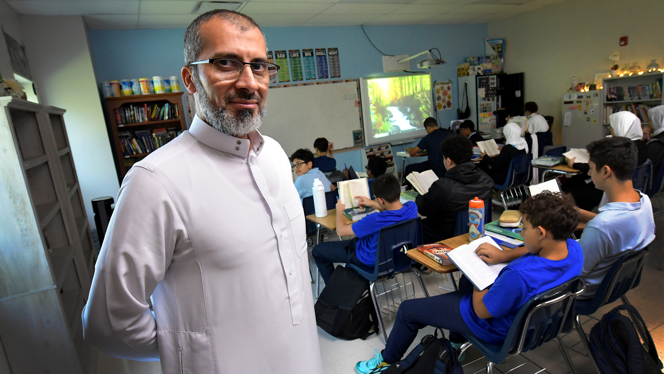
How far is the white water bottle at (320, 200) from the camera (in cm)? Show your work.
Opposite edges: (316, 178), (321, 217)
Actual size ≈ 30.9 cm
Apparent size = √((321 - 316)² + (217 - 178)²) = 39 px
Focal length ≈ 380 px
Distance from the camera = focal length · actual size / apparent size = 380 · 30.9 / 39 = 301.1 cm
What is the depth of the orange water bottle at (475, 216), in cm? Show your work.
Opposite edges: (475, 196), (476, 239)
Actual size ≈ 23.6 cm
Apparent size = √((476 - 475)² + (239 - 196)²) = 43 px
Distance from the camera = focal length · actual size / apparent size = 380 · 23.6 / 43 = 208.6 cm
